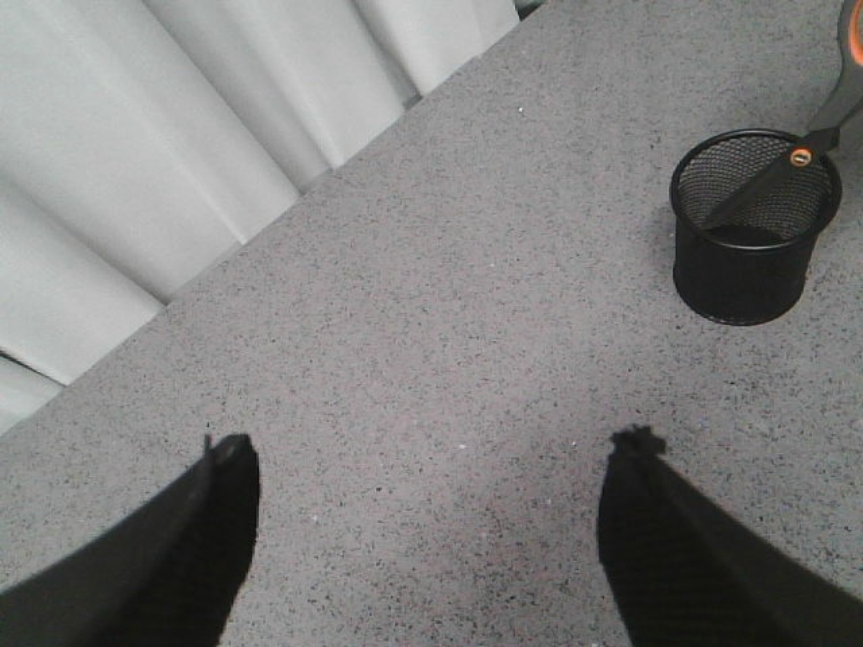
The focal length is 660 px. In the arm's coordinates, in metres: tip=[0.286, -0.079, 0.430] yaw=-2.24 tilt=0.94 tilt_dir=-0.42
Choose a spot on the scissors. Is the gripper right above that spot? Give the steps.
Scissors: at (838, 124)
Going straight down, the gripper lands at: (591, 634)
Error right in the picture ≈ 0.166 m
Error up in the picture ≈ 0.236 m
Picture right, in the arm's axes = (cos(yaw), sin(yaw)) = (cos(-2.24), sin(-2.24)) = (-0.620, -0.784)
Picture up, in the arm's axes = (-sin(yaw), cos(yaw)) = (0.784, -0.620)
Move = error right × picture right + error up × picture up = 0.166 × (-0.620, -0.784) + 0.236 × (0.784, -0.620) = (0.082, -0.276) m
Target = tip + move = (0.286, -0.079) + (0.082, -0.276) = (0.368, -0.355) m
Length of the move = √(0.082² + (-0.276)²) = 0.288 m
Lined up (within 0.02 m)? 0.288 ≥ 0.02, so no
